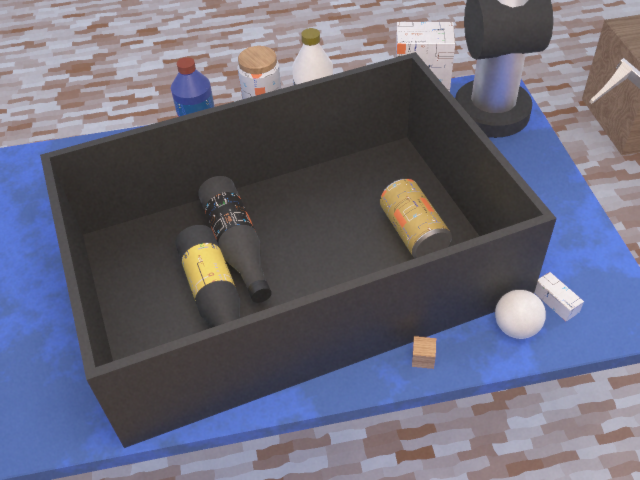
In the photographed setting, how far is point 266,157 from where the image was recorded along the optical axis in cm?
119.7

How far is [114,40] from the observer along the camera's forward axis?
286.4cm

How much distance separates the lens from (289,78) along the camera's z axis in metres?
2.655

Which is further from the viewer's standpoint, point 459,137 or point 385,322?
point 459,137

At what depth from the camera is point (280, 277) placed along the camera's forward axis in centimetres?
109.2

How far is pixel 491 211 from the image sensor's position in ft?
3.494

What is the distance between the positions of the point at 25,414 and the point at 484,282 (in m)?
0.634

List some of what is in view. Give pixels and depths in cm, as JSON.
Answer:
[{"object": "cube", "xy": [424, 352], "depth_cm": 96.5}, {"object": "can", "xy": [414, 218], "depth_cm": 107.5}]

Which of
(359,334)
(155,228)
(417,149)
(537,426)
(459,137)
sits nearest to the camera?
(359,334)

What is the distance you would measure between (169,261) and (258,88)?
343 millimetres

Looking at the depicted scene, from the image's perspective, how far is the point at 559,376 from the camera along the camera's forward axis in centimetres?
98.9

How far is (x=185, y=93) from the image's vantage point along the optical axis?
1219 millimetres

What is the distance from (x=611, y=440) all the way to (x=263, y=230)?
1.052 metres

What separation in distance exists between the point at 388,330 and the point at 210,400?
248 mm

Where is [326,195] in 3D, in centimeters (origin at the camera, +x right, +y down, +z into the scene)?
(1.1, -7.4, 120.2)

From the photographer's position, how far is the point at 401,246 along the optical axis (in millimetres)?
1123

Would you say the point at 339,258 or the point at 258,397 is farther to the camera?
the point at 339,258

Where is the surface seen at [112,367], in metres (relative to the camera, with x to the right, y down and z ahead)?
(-0.230, 0.141, 0.805)
